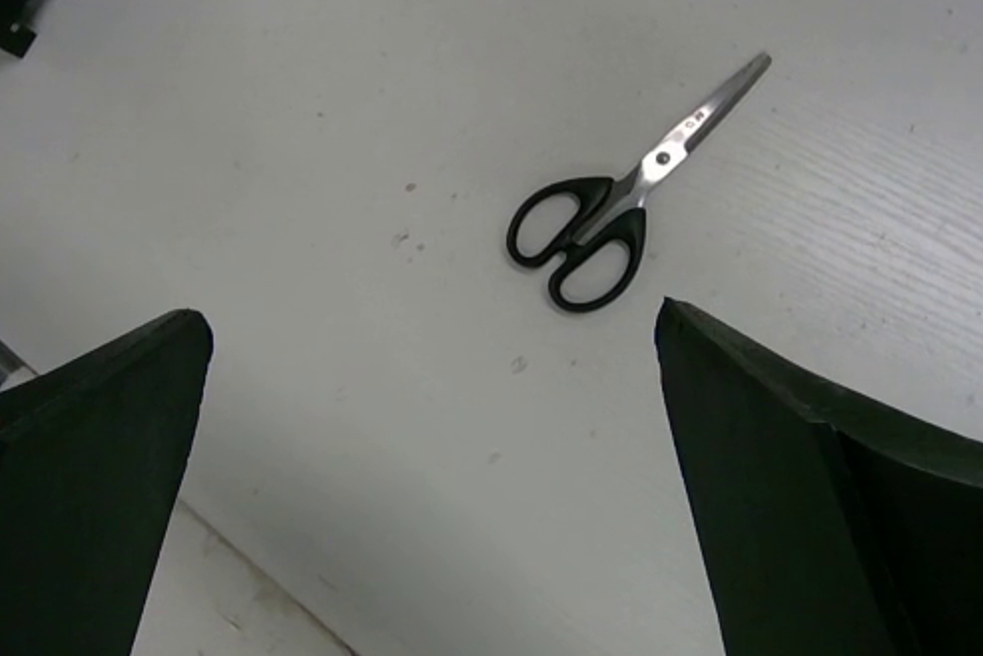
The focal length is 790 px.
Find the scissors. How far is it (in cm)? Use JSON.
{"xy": [611, 206], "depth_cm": 38.3}
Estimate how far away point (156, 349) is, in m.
0.124
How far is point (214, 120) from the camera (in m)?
0.459
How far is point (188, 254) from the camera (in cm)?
44.6
